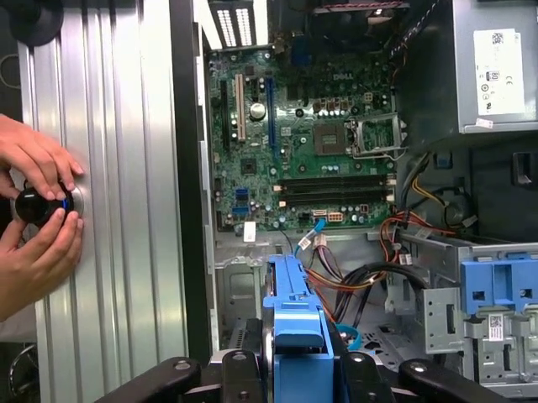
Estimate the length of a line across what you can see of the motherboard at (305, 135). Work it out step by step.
Actual span ~ 21.8 cm
Endpoints: (304, 67), (308, 227)
Span in the image = sqrt((308 - 304)**2 + (227 - 67)**2) = 160 px
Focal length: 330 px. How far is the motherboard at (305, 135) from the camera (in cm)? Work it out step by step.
Depth = focal length * actual span / span in the image = 330 * 21.8 / 160 = 45.0 cm
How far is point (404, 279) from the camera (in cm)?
40.9
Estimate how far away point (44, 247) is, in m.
0.420
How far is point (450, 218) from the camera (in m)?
0.454
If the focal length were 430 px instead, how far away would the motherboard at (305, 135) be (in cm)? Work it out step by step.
Depth = focal length * actual span / span in the image = 430 * 21.8 / 160 = 58.6 cm
